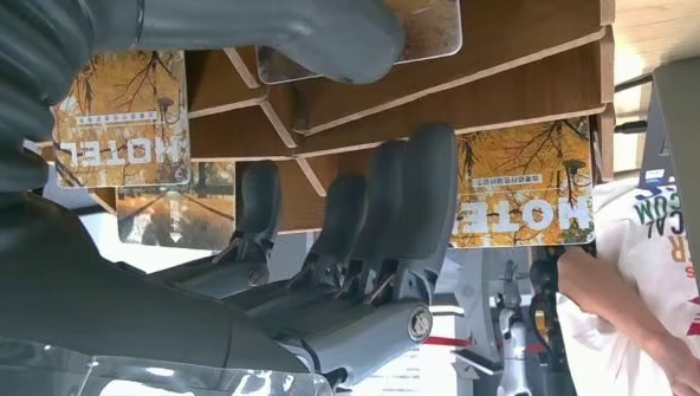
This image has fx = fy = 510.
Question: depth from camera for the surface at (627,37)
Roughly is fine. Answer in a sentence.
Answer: The surface at (627,37) sits 301 millimetres from the camera.

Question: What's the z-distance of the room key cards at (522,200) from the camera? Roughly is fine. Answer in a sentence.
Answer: The depth of the room key cards at (522,200) is 165 millimetres.

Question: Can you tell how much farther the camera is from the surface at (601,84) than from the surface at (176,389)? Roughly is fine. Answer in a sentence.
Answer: Along the optical axis, the surface at (601,84) is offset behind the surface at (176,389) by 61 millimetres.

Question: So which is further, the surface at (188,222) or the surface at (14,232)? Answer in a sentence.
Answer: Depth comparison of the surface at (188,222) and the surface at (14,232): the farther is the surface at (188,222).

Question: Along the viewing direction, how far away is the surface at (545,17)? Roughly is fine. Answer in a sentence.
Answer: Seen from the camera, the surface at (545,17) lies at a depth of 134 millimetres.

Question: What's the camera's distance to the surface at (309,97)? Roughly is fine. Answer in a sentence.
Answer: Relative to the camera, the surface at (309,97) sits at a depth of 172 millimetres.

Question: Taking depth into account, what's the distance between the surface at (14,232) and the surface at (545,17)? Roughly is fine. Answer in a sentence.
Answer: Between the surface at (14,232) and the surface at (545,17), the distance is 128 millimetres.

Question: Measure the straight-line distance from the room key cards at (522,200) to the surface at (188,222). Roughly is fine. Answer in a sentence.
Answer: Taking depth into account, the room key cards at (522,200) and the surface at (188,222) are 129 millimetres apart.

